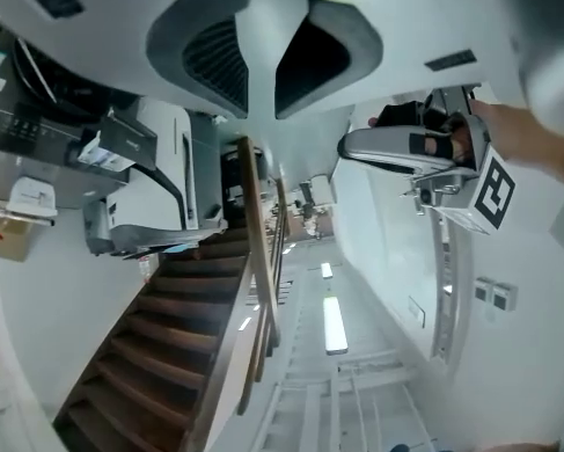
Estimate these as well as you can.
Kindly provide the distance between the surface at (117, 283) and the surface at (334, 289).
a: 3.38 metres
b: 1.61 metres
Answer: a: 3.38 metres
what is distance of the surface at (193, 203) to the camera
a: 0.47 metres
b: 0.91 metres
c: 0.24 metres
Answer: b: 0.91 metres
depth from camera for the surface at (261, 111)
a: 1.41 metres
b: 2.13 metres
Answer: a: 1.41 metres
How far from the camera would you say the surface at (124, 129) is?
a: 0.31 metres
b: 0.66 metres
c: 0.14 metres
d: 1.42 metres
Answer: a: 0.31 metres
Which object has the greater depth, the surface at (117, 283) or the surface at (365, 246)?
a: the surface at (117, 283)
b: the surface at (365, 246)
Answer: b: the surface at (365, 246)
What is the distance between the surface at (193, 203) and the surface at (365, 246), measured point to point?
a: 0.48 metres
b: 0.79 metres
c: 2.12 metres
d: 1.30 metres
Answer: c: 2.12 metres
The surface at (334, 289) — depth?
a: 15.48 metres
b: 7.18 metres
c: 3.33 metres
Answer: c: 3.33 metres
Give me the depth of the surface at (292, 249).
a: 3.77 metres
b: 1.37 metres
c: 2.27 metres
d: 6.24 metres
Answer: a: 3.77 metres
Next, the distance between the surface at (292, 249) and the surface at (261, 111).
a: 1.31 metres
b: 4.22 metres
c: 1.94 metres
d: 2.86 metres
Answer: d: 2.86 metres
